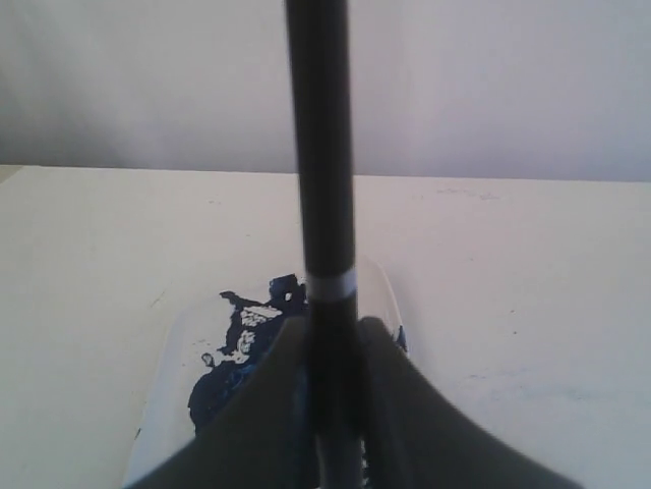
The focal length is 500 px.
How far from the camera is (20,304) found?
68.3 centimetres

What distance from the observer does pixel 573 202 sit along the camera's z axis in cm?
52.2

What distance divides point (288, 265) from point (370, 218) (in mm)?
115

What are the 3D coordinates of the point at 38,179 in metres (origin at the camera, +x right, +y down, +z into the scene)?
(-0.598, -0.089, 1.056)

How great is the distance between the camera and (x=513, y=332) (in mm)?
420

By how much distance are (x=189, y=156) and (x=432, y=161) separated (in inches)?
18.67

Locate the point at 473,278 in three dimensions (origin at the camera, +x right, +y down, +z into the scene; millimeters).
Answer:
(142, 53, 480)

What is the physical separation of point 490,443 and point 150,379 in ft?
1.61

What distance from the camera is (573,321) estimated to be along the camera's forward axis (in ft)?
1.35

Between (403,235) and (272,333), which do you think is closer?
(272,333)

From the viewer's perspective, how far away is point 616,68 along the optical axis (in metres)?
0.52

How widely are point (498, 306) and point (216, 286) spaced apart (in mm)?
315

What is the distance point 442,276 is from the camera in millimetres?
494

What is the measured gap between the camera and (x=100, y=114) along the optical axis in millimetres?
982

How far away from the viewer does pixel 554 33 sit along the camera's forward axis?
20.44 inches

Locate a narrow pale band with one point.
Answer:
(331, 286)

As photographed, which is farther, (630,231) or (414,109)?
(414,109)

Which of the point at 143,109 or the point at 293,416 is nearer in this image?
the point at 293,416
